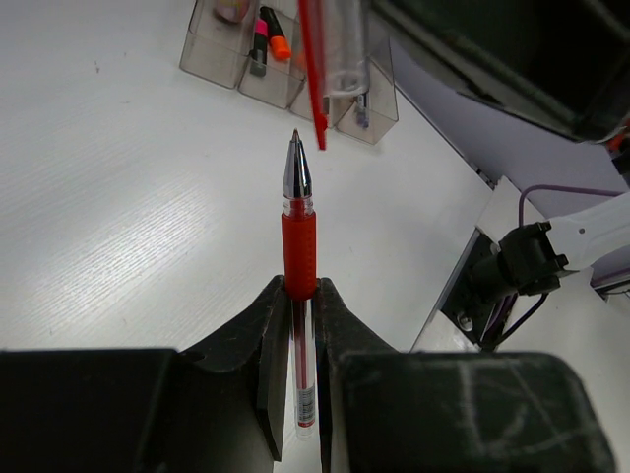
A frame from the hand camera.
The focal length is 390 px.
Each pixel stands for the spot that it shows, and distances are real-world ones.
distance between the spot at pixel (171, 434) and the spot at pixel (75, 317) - 35.0 cm
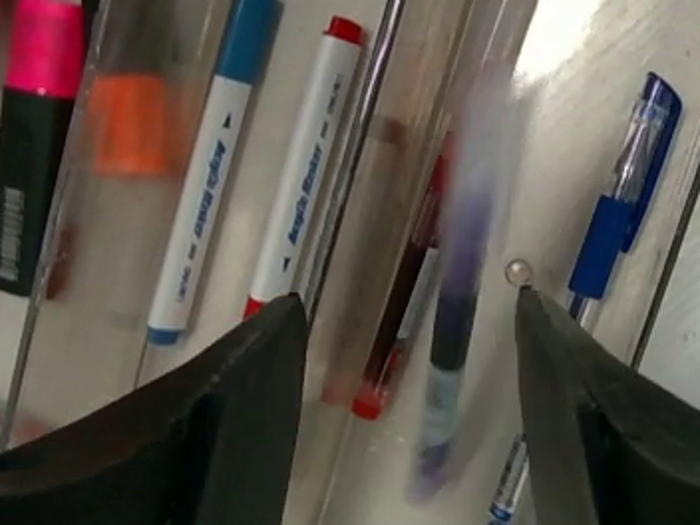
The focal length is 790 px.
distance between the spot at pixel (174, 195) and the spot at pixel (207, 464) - 19.7 cm
